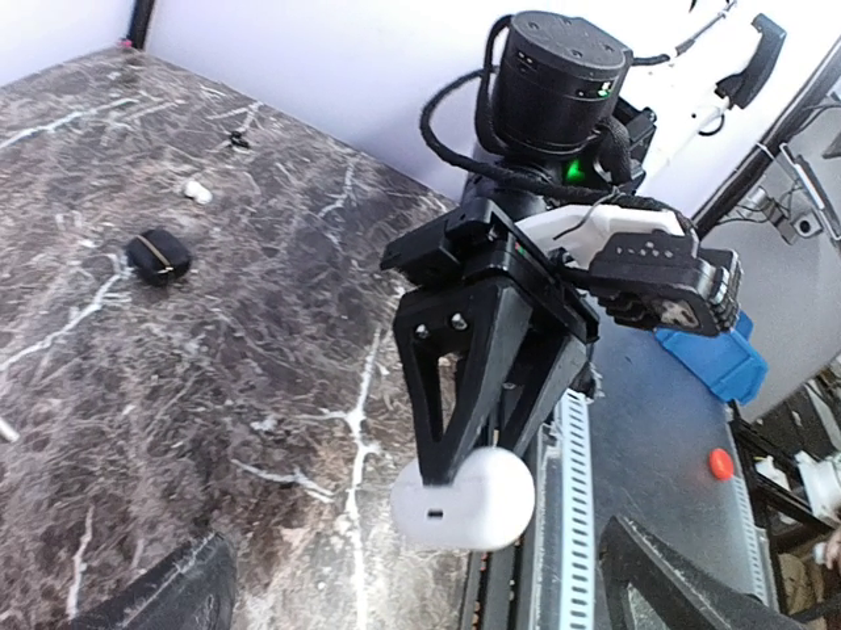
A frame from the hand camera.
distance from fingertips to the white charging case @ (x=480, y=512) - 60 mm
